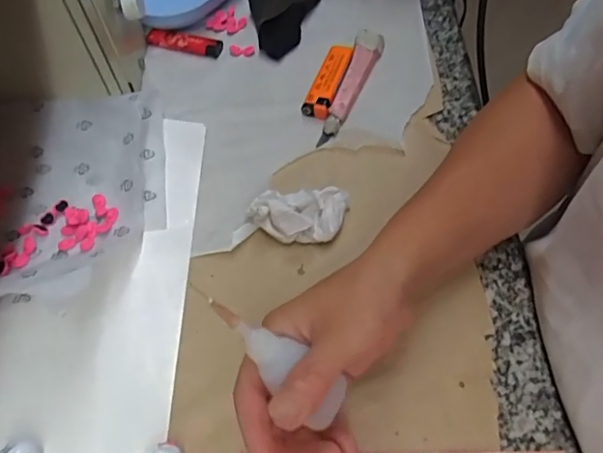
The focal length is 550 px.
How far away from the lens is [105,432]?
0.348 metres

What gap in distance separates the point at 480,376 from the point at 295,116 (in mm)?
259

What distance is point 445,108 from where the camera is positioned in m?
0.471

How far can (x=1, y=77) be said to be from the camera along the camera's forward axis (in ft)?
1.714

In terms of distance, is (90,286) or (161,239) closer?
(90,286)

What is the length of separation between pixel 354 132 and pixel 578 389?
253 millimetres

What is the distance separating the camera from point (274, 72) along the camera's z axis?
505 mm

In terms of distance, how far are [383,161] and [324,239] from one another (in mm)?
88

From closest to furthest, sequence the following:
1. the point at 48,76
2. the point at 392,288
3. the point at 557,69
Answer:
the point at 392,288, the point at 557,69, the point at 48,76

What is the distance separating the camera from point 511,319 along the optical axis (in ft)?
1.217

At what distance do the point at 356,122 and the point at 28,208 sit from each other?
0.271m

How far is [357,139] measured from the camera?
45.7cm

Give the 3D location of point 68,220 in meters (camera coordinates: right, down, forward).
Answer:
(-0.173, -0.005, 0.409)

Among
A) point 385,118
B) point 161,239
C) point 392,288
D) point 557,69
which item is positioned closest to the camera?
point 392,288

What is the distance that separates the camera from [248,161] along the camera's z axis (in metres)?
0.460

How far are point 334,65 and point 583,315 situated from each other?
29.1cm

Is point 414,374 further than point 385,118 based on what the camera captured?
No

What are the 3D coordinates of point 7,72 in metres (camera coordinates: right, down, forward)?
(-0.277, -0.145, 0.519)

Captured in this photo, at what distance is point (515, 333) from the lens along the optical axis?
1.199ft

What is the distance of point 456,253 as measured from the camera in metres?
0.357

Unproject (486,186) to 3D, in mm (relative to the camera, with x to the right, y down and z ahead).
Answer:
(118, -26, 351)

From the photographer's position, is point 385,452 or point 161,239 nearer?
point 385,452

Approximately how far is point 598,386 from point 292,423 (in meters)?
0.174
